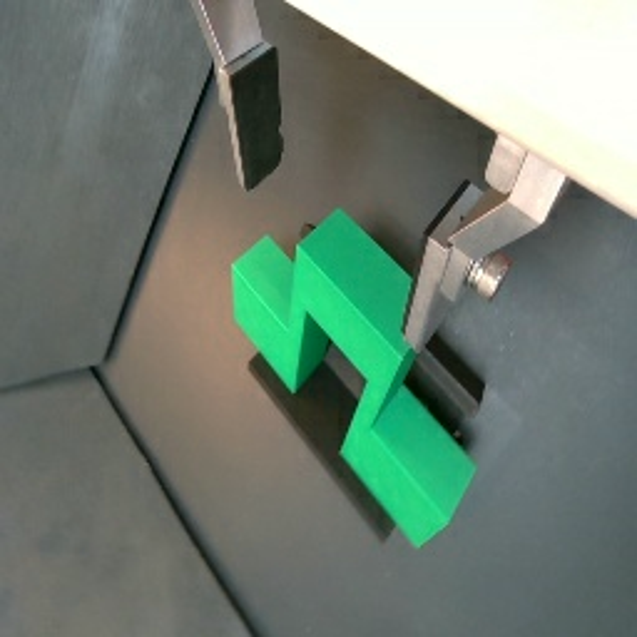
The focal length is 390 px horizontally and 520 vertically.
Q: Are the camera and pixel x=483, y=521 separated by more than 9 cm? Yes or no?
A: Yes.
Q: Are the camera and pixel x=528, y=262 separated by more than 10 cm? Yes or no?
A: Yes.
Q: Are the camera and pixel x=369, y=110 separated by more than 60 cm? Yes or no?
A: No.
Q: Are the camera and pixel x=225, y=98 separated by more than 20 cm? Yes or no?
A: No.
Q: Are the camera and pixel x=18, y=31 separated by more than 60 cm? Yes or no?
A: No.
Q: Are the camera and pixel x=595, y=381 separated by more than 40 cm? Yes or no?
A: No.
